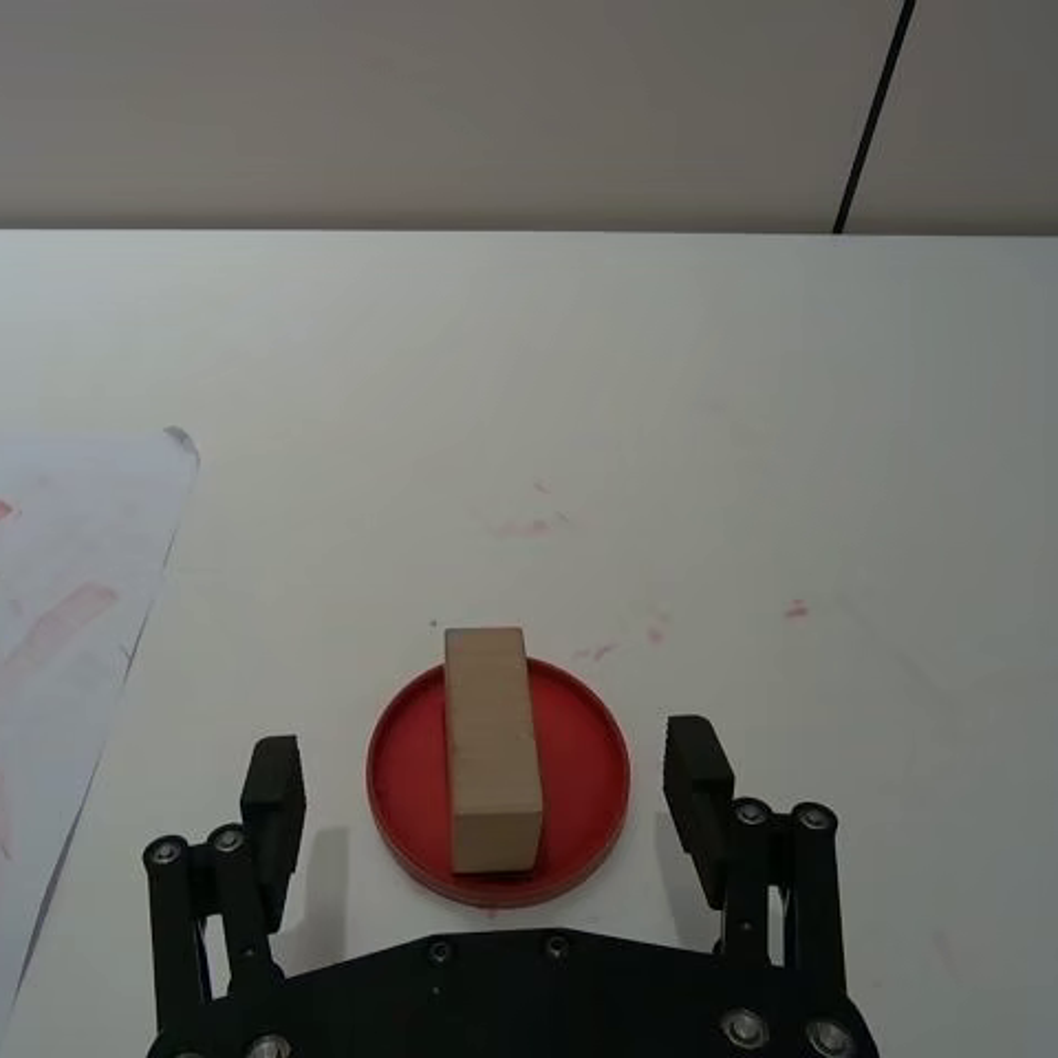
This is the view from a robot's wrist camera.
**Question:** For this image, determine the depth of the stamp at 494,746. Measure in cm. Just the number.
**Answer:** 19

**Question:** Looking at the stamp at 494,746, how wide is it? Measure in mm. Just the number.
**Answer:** 19

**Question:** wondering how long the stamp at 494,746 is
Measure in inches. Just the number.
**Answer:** 2

